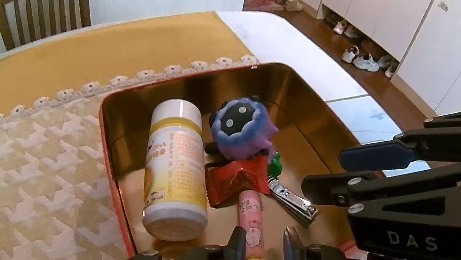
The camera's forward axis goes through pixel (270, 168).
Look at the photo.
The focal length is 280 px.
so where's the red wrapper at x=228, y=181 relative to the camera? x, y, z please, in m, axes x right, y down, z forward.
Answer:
(-0.028, 0.011, 0.214)
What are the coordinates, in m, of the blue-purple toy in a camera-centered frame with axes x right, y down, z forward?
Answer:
(-0.017, -0.029, 0.215)
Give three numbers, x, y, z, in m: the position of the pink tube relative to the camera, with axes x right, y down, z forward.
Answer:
(-0.012, 0.026, 0.209)
